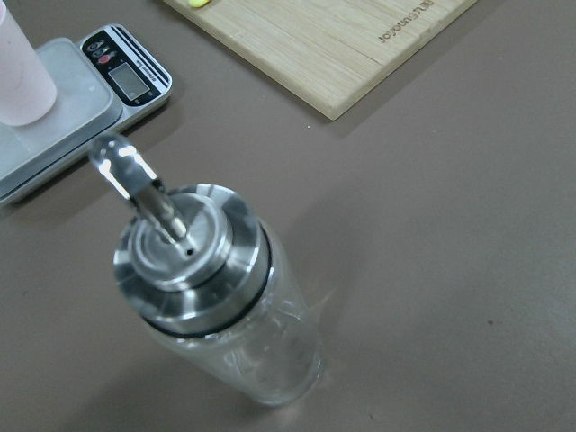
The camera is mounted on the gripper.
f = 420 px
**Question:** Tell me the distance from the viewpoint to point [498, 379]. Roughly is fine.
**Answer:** 251mm, roughly.

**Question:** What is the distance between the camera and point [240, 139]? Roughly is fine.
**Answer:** Roughly 375mm from the viewpoint.

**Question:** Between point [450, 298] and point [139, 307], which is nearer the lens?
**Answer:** It looks like point [139, 307] is nearer.

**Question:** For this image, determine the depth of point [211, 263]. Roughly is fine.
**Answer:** The depth is 132mm.

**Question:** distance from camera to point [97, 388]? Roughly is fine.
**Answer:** Roughly 290mm from the viewpoint.

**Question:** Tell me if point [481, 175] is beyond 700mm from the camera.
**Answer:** no

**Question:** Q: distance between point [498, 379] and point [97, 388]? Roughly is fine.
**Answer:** They're about 264mm apart.

